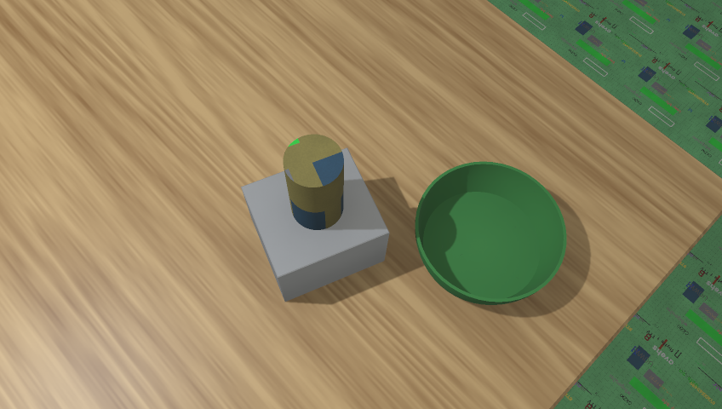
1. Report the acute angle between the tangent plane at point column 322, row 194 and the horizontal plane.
90 degrees.
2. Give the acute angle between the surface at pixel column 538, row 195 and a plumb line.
9 degrees.
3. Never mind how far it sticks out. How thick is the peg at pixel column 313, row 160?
29 mm.
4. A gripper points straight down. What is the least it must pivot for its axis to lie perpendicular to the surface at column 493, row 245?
0 degrees.
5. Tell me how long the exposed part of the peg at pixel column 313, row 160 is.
52 mm.
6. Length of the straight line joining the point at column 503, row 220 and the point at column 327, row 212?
131 mm.
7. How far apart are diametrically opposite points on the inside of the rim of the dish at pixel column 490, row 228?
85 mm.
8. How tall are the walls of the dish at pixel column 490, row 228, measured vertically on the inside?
26 mm.
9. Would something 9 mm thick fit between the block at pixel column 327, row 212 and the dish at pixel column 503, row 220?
Yes.
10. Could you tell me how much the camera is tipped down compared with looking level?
65 degrees.
